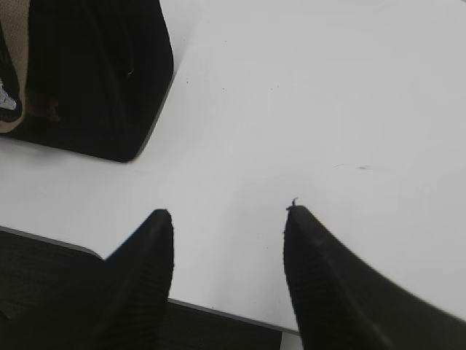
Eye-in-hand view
**Question:** How far do I need to slide sideways to line up with the black bag at [100, 72]?
**Answer:** 10.9 centimeters to the left

**Question:** Which way, up or down in its own camera frame, should the end effector shift to point directly at the black bag at [100, 72]?
**Answer:** up

**Question:** In the direction the gripper is pointing, how far off is the black bag at [100, 72]?
**Answer:** ~22.1 centimeters

